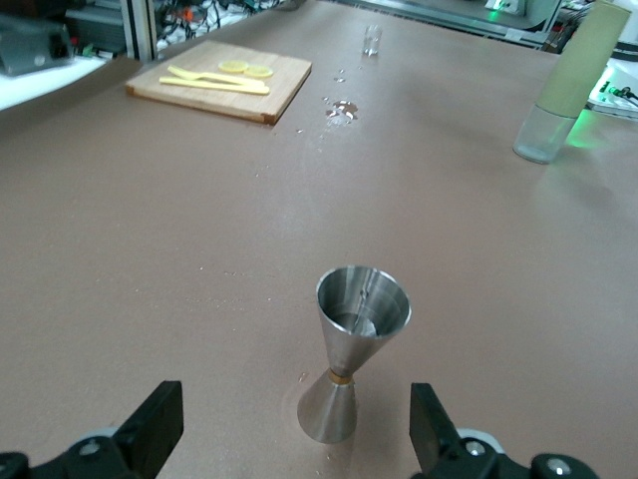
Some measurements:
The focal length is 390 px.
Is the steel jigger seen at column 358, row 358 in excess of 280 mm from the lens?
Answer: no
Could you work out the distance between the wooden cutting board seen at column 279, row 86 and the surface at column 21, row 234? Measure in mm. Digits only.
Answer: 478
Could you figure out which of the wooden cutting board seen at column 279, row 86 and the green-sleeved bottle seen at column 572, row 86 is farther away?
Answer: wooden cutting board
am i right that the surface at column 34, row 451 is further from camera than the surface at column 10, row 183
Answer: no
what is distance between the steel jigger seen at column 358, row 358 and the green-sleeved bottle seen at column 572, row 86
Measure in mm. Digits only.
Answer: 600
Distance from camera: which is greater, the surface at column 21, row 234 or the surface at column 520, row 51?
Answer: surface at column 520, row 51
